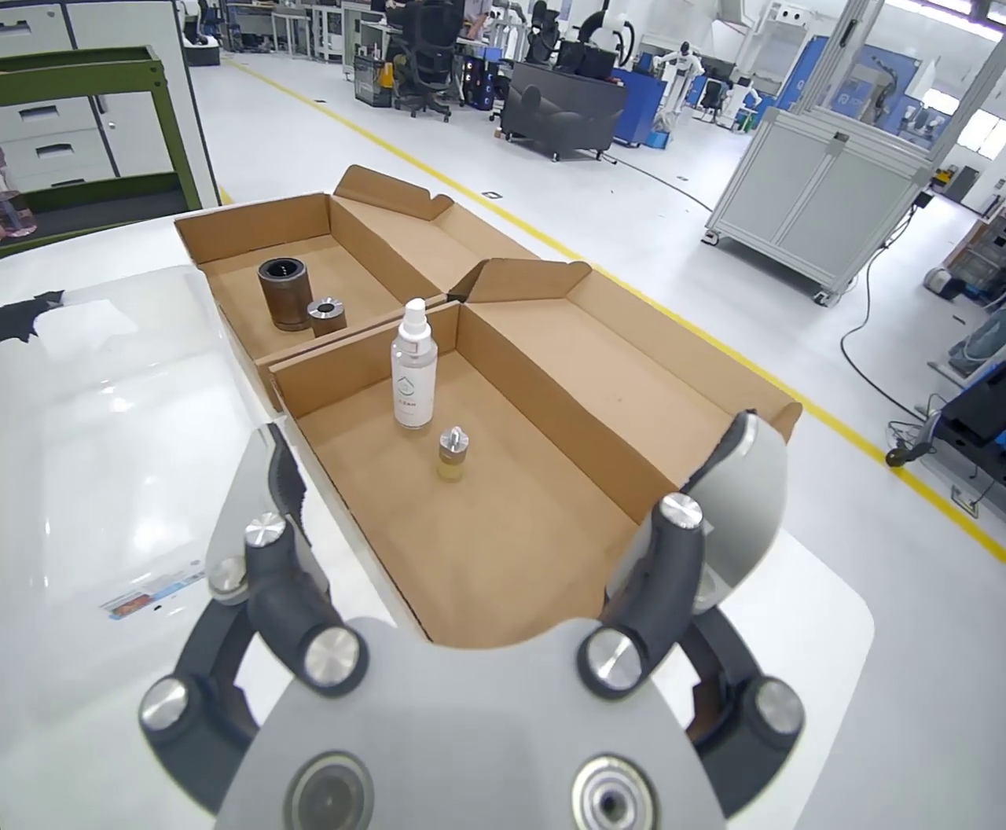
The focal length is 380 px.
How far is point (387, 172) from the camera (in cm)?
242.2
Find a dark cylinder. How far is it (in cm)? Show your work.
Position in the image: (284, 284)
Edges: (279, 259), (295, 330)
Apparent size = sqrt((295 - 279)^2 + (330 - 259)^2) = 73 px
Real size ≈ 8.2 cm
Distance from the camera = focal length * real size / apparent size = 380 * 8.2 / 73 = 42.7 cm
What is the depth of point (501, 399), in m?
0.425
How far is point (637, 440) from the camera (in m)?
0.332
